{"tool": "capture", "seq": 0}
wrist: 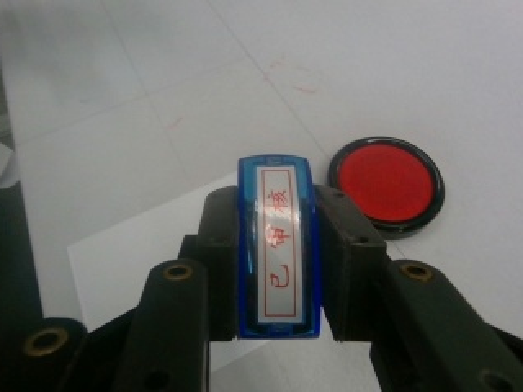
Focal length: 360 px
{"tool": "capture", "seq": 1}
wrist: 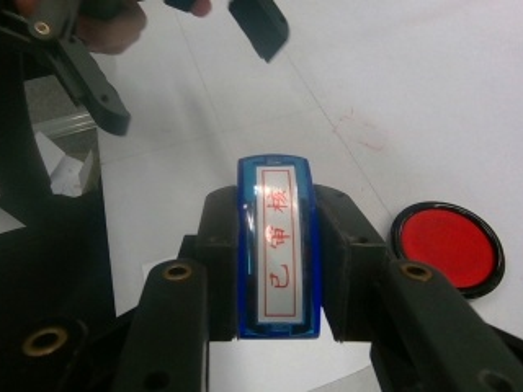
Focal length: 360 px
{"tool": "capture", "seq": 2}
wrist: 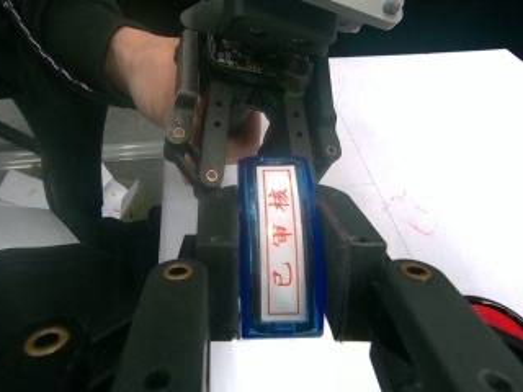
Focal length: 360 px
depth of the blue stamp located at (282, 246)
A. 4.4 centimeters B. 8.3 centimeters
B. 8.3 centimeters
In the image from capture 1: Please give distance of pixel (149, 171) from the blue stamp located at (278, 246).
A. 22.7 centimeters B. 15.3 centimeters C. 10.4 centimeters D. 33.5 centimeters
A. 22.7 centimeters
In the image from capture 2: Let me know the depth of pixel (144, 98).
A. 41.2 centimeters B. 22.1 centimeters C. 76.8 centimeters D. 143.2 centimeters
B. 22.1 centimeters
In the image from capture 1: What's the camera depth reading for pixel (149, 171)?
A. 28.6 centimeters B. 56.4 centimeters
A. 28.6 centimeters
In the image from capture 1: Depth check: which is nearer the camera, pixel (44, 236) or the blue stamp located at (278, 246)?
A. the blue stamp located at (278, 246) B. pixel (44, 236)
A. the blue stamp located at (278, 246)
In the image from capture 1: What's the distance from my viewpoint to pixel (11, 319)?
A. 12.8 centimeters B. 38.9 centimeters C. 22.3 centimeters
C. 22.3 centimeters
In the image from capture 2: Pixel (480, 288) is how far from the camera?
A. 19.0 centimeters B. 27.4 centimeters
B. 27.4 centimeters
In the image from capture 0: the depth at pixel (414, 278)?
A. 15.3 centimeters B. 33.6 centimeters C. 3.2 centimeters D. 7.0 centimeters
D. 7.0 centimeters
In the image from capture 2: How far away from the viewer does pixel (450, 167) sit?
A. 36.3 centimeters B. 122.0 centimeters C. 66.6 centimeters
A. 36.3 centimeters
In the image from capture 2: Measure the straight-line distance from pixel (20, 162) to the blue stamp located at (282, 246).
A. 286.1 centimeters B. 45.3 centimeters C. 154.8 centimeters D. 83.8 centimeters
C. 154.8 centimeters
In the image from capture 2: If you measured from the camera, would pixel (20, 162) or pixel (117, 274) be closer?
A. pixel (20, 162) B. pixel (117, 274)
B. pixel (117, 274)
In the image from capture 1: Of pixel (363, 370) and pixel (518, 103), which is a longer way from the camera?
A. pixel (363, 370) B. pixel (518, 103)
B. pixel (518, 103)
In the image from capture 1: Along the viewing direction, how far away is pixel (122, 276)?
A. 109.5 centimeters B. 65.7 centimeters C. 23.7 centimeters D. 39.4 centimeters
C. 23.7 centimeters
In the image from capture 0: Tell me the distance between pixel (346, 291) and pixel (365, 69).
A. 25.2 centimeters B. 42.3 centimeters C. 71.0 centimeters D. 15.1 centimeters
A. 25.2 centimeters
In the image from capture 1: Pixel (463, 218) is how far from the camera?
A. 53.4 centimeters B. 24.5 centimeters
B. 24.5 centimeters
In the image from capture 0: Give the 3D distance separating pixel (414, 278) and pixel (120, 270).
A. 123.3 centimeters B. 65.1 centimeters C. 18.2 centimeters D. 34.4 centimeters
C. 18.2 centimeters
